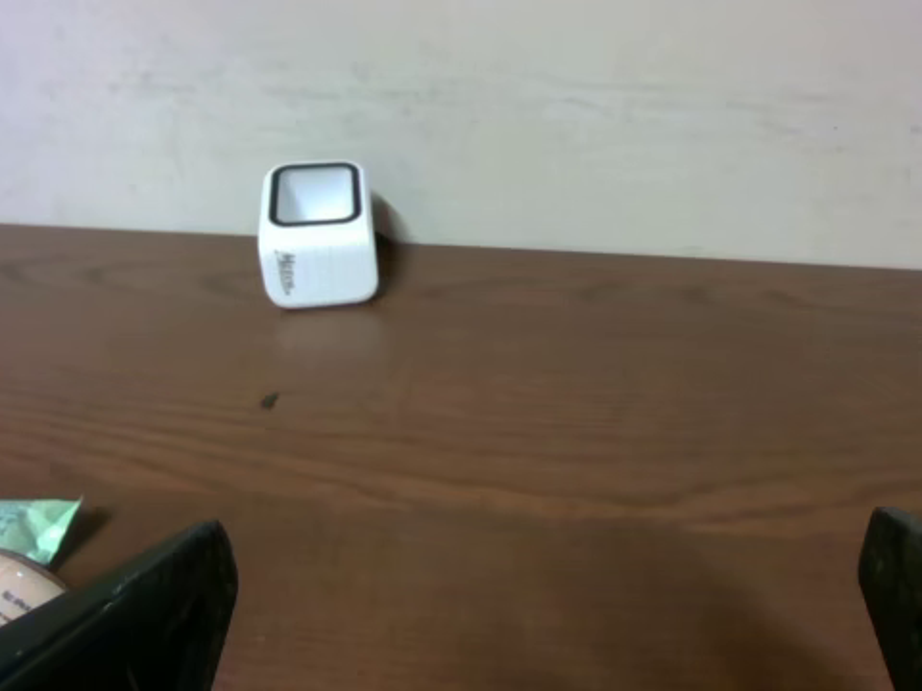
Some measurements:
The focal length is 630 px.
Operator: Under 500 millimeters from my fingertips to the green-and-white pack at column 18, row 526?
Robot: Yes
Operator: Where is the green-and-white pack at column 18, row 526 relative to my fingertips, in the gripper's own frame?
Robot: Left by 233 millimeters, down by 119 millimeters, forward by 144 millimeters
